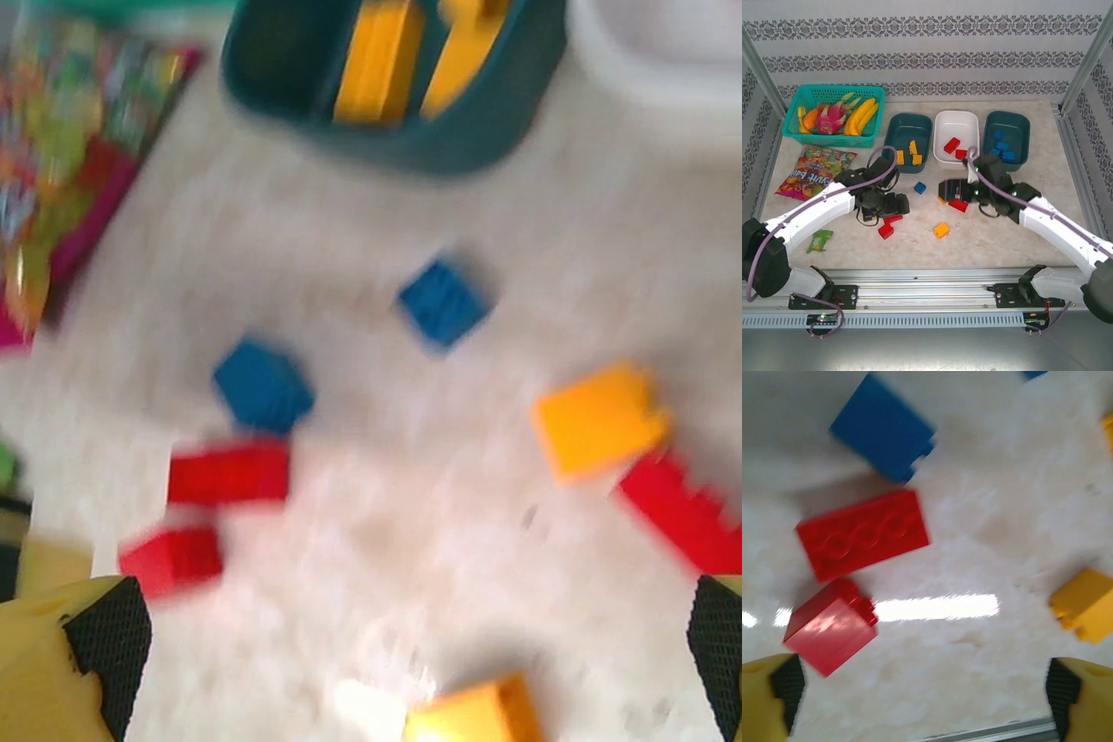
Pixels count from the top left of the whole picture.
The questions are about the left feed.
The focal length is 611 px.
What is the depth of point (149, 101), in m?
0.413
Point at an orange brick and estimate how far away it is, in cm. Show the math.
Position in the image: (599, 418)
Opposite edges: (544, 448), (654, 400)
Size in pixels = √((654 − 544)² + (448 − 400)²) = 120 px
True size ≈ 4.2 cm
Depth = focal length × true size ÷ size in pixels = 611 × 4.2 ÷ 120 = 21.4 cm
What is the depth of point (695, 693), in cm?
21.3
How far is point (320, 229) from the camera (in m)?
0.341
